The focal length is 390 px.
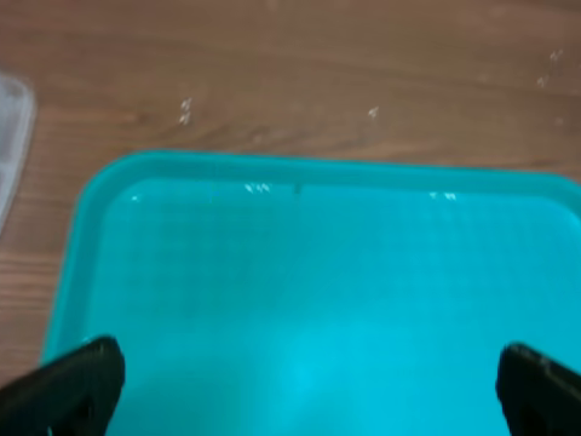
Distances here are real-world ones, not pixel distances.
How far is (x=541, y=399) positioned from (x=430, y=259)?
0.724 ft

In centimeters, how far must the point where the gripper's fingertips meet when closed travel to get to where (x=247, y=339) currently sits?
16.0

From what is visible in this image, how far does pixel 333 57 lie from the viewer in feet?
1.240

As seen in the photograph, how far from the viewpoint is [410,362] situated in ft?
0.826

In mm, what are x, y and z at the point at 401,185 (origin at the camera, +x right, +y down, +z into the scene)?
(89, -26, 311)

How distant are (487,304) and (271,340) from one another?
0.521 feet

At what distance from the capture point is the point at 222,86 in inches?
13.43

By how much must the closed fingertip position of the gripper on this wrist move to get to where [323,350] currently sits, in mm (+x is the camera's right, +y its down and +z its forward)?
(17, 50, 153)

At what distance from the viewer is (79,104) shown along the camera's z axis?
0.312m

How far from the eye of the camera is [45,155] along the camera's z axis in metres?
0.288

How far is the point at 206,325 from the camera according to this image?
0.247 metres

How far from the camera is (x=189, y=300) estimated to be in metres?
0.252

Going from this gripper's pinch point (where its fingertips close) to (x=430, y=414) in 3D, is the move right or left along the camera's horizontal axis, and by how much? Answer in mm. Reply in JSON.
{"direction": "right", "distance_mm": 83}

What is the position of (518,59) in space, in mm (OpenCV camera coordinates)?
(255, -176, 421)

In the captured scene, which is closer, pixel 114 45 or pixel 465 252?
pixel 465 252

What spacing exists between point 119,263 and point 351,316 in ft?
0.508

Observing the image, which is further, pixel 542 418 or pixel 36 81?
pixel 36 81

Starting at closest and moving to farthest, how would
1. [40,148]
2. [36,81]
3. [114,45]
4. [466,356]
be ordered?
[466,356] < [40,148] < [36,81] < [114,45]

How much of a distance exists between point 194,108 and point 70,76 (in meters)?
0.100

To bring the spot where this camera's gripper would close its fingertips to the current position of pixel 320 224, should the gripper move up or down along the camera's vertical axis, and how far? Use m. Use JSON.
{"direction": "up", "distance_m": 0.029}

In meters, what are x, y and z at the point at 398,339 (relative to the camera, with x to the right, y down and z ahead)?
(0.073, 0.081, 0.258)

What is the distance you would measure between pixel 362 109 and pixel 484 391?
0.801ft

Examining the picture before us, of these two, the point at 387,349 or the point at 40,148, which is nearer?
the point at 387,349

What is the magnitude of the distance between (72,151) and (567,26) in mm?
566

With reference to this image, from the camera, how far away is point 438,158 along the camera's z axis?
33.9 cm

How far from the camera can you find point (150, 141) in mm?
306

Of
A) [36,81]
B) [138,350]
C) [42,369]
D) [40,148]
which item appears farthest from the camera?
[36,81]
